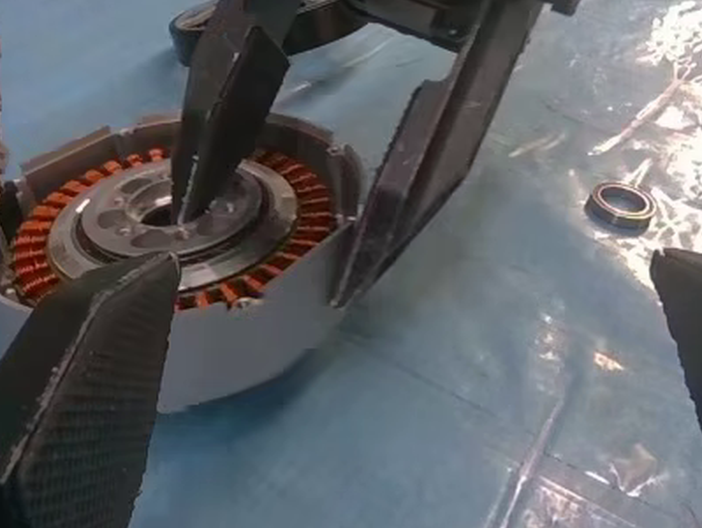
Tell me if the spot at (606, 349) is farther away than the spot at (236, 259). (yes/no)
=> yes
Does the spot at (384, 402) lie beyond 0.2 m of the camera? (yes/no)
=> no
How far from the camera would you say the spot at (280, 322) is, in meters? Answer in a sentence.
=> Its depth is about 0.140 m.
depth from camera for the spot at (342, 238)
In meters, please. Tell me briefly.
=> Somewhere near 0.146 m.
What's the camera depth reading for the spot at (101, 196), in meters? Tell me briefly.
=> Roughly 0.161 m.
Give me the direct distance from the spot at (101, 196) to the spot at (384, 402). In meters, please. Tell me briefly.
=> Roughly 0.081 m in a straight line.
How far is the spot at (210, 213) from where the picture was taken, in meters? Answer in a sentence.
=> That's 0.156 m.
